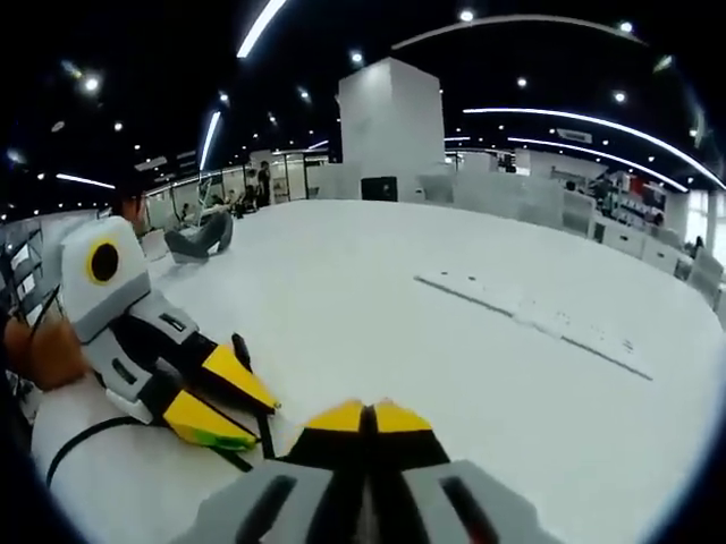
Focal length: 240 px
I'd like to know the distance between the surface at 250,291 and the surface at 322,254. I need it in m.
0.152 metres
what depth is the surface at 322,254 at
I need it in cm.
39.7 centimetres
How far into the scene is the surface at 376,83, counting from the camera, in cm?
203.6 centimetres
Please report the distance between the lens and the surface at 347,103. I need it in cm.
246.0 centimetres
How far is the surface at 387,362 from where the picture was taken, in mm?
161 millimetres
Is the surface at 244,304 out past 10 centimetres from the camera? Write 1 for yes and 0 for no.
1
